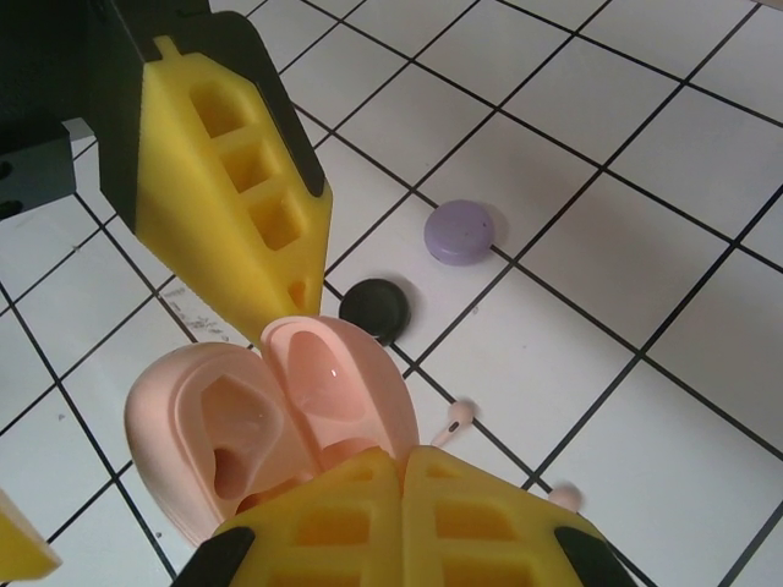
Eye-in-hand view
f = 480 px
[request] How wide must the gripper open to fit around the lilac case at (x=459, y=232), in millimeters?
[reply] About 50 mm
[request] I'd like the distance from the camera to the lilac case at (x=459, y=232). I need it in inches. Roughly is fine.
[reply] About 13 in
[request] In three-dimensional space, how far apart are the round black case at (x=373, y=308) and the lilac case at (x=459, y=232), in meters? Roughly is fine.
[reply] About 0.08 m
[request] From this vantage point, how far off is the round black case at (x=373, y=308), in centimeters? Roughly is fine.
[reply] About 33 cm
